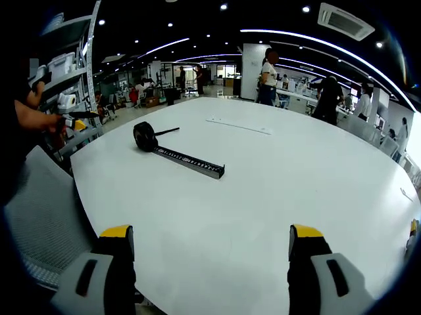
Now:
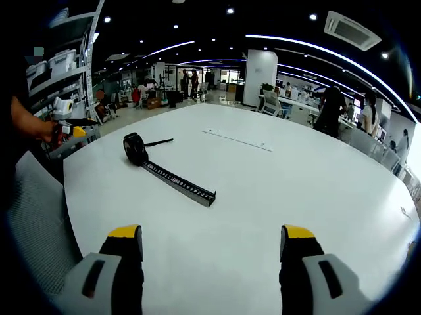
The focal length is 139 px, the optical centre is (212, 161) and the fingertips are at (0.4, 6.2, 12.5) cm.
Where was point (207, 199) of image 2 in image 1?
[217, 172]
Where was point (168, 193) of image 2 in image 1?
[179, 172]
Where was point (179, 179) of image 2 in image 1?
[190, 158]
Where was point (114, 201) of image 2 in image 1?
[127, 183]
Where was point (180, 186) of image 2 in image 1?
[191, 163]
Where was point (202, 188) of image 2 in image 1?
[212, 164]
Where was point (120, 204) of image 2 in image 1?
[133, 185]
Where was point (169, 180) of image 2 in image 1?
[180, 160]
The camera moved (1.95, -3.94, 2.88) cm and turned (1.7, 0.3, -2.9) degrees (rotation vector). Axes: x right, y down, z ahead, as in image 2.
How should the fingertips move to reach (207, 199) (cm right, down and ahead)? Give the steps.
Match in image 1: (217, 172)
Lens distortion: small
Corrected for the turn = (217, 172) rotated by (-1.7, -0.3, 2.9) degrees = (216, 176)
Disparity in y = 176 - 199 = -23 px
Pixels from centre = 176 - 161 = 15 px
Depth = (focal length * move down - pixels from centre * move ahead) / disparity = (139 * (-3.94) - 15 * 2.88) / (-23) = (-547.66 - 43.2) / (-23) = -590.86 / (-23) = 25.7 cm
Right of the camera: about -1.0 cm
Down from the camera: about 7.3 cm
From the fingertips = (right, down, depth) - fingertips = (-1.0, 7.3, 25.7) - (0.4, 6.2, 12.5) = (-1.4, 1.1, 13.2) cm
Between the fingers? no
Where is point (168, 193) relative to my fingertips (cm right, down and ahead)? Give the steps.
Match in image 1: (179, 172)
Lens distortion: too large to triangulate
Depth: about 28.4 cm
Right of the camera: about -9.6 cm
Down from the camera: about 7.0 cm
From the fingertips = (right, down, depth) - fingertips = (-9.6, 7.0, 28.4) - (0.4, 6.2, 12.5) = (-10.0, 0.8, 15.9) cm
Between the fingers? no
